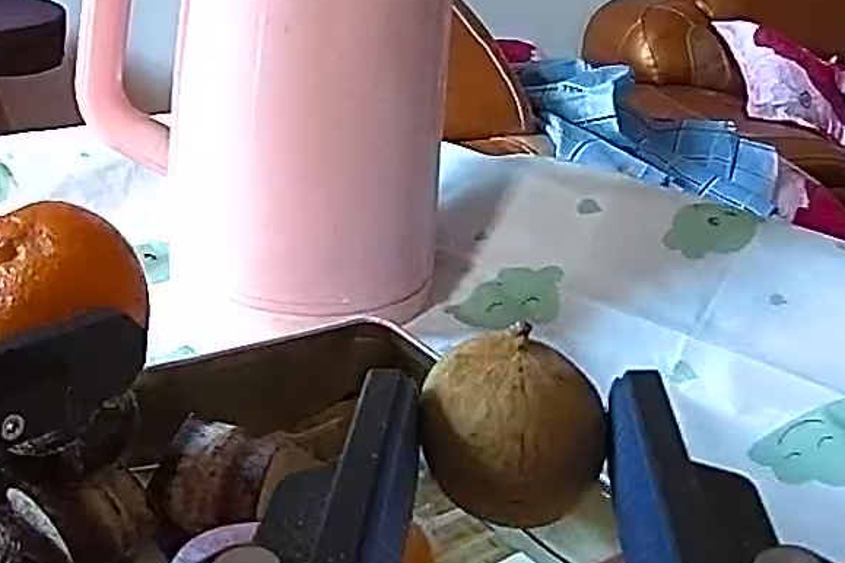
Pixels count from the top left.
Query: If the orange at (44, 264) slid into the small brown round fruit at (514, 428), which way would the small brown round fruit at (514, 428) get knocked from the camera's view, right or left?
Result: right
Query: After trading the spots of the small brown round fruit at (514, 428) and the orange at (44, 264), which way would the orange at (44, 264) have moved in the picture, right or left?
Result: right
